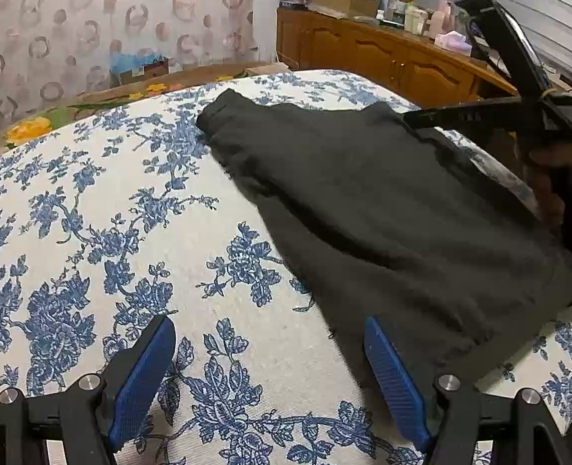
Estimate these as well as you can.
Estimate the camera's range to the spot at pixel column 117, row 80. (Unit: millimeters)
Approximately 1434 mm.

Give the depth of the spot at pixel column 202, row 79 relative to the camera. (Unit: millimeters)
Approximately 1153 mm.

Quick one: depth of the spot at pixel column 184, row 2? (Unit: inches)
Approximately 57 in.

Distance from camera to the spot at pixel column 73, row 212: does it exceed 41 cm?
No.

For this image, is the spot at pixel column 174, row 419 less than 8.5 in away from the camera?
Yes.

